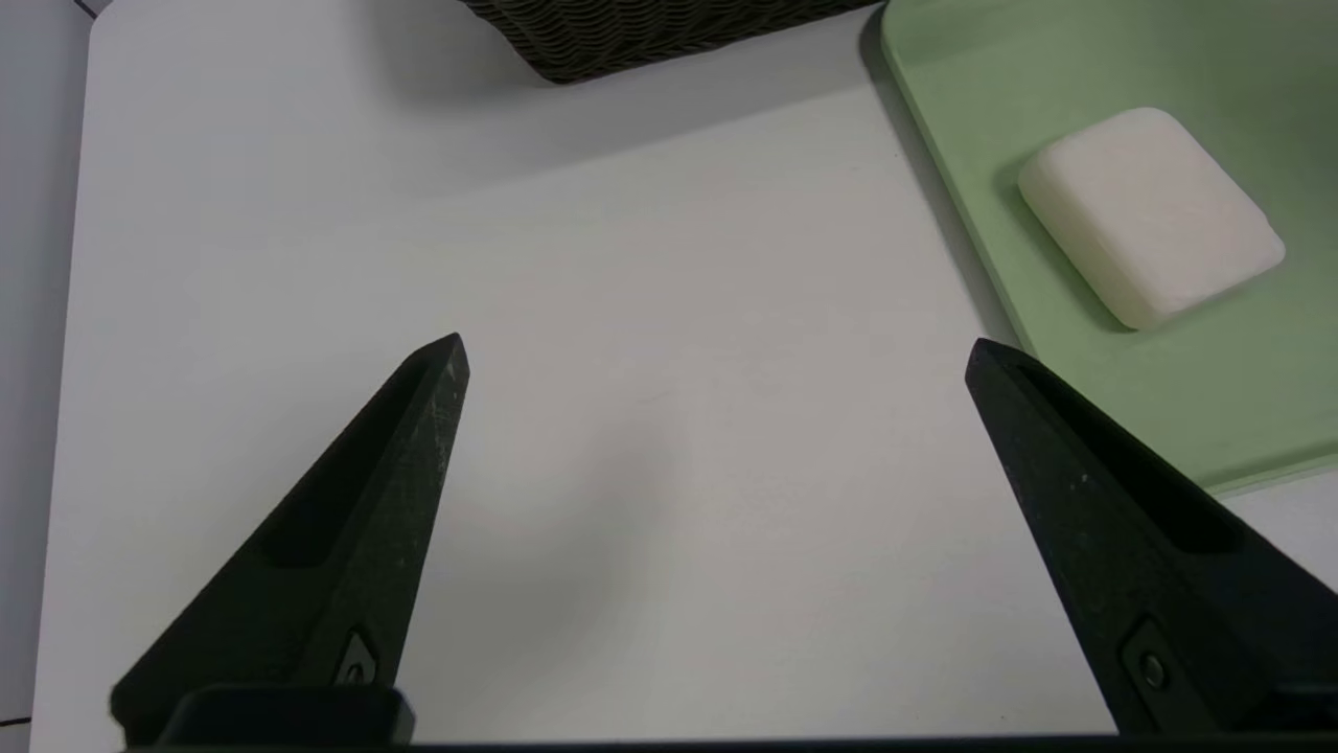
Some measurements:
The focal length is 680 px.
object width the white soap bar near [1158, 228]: 6.6 cm
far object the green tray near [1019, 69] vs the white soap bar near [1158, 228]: the green tray
